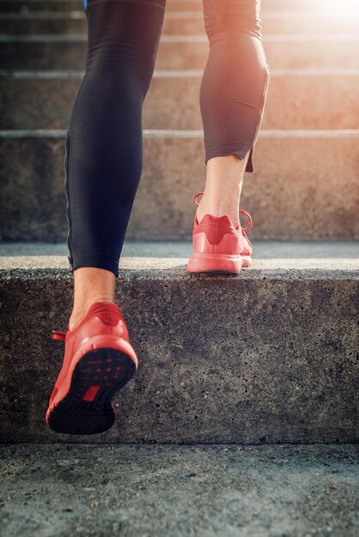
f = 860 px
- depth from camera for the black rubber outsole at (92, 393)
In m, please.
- 1.135 m
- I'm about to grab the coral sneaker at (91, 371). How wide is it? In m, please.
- 0.087 m
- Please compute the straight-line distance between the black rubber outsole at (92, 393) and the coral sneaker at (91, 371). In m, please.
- 0.041 m
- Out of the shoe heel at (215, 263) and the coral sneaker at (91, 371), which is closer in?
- the coral sneaker
